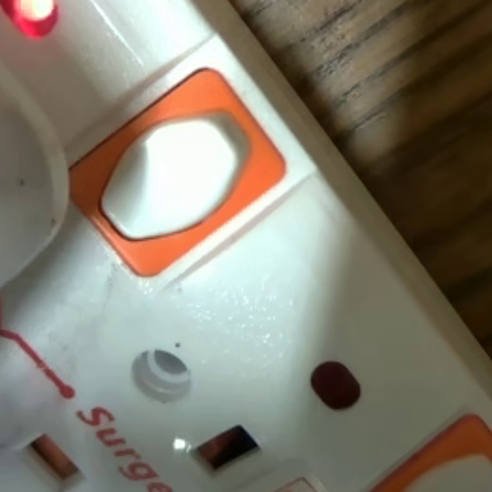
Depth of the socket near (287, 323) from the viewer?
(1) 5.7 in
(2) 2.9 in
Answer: (2)
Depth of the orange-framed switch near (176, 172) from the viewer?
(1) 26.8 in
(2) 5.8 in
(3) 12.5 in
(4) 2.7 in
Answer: (4)
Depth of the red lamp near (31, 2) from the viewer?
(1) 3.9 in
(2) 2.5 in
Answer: (2)
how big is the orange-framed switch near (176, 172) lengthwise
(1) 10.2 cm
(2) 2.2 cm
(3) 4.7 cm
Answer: (2)
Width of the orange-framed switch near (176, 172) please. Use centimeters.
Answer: 1.5 cm
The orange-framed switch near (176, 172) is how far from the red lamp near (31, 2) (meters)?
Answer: 0.023 m
